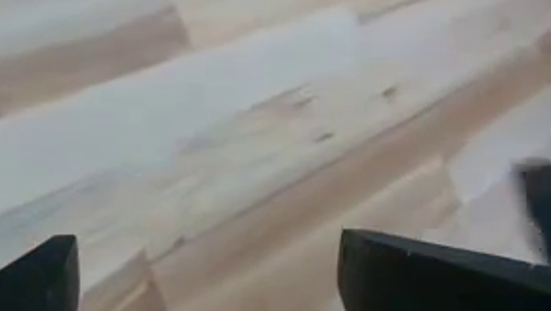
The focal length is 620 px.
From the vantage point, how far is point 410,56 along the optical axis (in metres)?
0.523

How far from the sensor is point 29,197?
0.293 meters

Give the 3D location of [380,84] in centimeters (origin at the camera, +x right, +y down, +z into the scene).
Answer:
(7.6, -5.3, 49.1)

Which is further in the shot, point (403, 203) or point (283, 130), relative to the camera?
point (403, 203)

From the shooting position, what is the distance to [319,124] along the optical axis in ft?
1.443

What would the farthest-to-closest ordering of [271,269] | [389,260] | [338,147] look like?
[338,147]
[271,269]
[389,260]

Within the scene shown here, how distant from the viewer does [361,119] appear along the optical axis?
470 mm

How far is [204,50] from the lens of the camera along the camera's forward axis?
1.267 ft

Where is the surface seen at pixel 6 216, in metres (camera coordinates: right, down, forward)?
(-0.130, 0.030, 0.284)

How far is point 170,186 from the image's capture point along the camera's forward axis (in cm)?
35.0

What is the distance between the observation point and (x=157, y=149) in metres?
0.348

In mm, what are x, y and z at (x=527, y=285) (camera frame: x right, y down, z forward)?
(28, 15, 77)

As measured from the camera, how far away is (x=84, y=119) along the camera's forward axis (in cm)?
32.2

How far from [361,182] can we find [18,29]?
0.258 meters

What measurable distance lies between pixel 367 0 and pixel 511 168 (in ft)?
0.673

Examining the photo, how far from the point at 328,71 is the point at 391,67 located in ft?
0.229

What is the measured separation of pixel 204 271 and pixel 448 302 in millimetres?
286

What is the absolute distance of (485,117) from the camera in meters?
0.574

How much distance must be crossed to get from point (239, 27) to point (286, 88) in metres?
0.053

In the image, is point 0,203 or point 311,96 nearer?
point 0,203

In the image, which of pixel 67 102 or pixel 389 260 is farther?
pixel 67 102

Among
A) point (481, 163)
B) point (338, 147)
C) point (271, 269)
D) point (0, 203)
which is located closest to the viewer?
point (0, 203)

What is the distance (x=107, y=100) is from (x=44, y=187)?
2.47 inches
